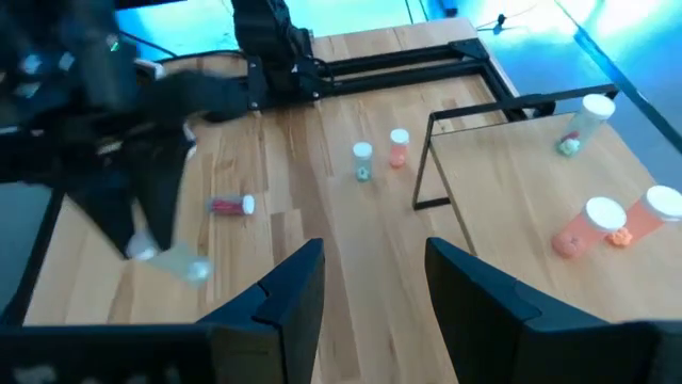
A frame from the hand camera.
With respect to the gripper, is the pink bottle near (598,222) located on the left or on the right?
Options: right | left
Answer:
right
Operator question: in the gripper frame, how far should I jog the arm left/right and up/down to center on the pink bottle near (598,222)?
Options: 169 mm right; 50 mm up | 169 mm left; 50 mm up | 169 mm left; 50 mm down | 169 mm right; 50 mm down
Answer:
169 mm right; 50 mm down
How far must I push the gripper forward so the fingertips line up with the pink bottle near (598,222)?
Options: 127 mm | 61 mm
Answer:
127 mm
